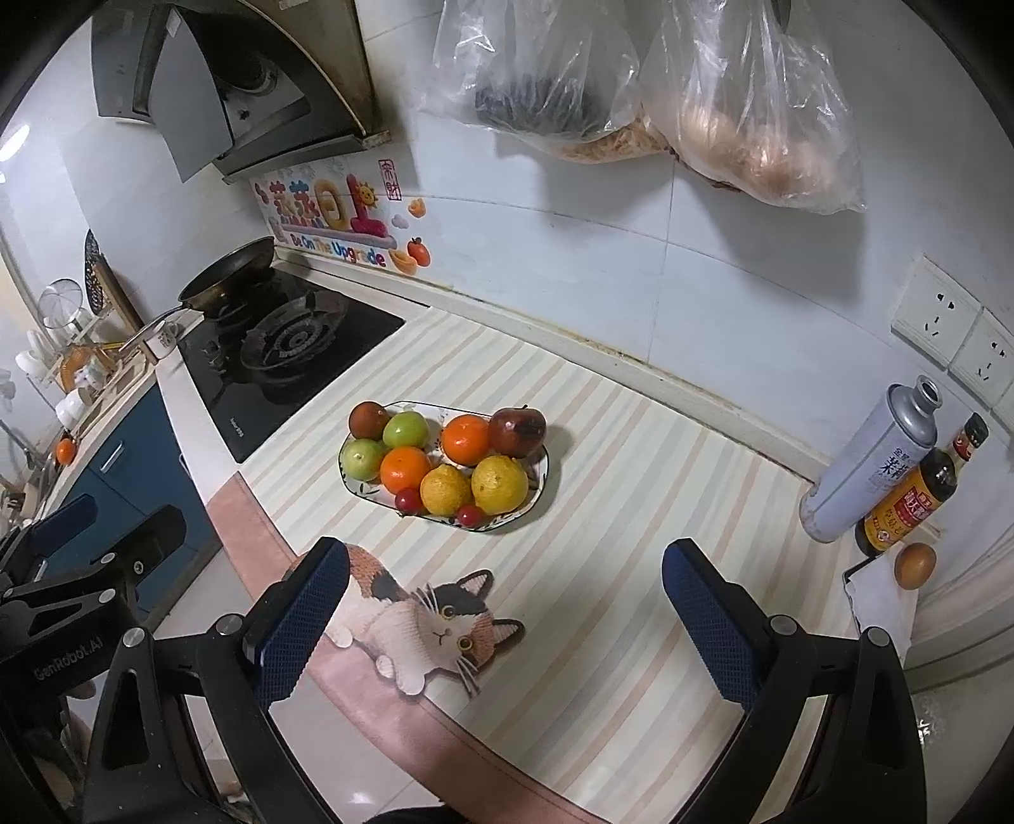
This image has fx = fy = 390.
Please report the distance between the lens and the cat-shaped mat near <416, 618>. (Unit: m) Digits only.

0.386

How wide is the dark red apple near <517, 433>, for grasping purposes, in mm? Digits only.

65

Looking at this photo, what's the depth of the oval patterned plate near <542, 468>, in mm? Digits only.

459

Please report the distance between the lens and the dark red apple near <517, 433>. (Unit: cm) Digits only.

42.6

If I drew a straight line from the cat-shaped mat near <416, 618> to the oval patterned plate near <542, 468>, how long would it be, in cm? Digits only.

22.7

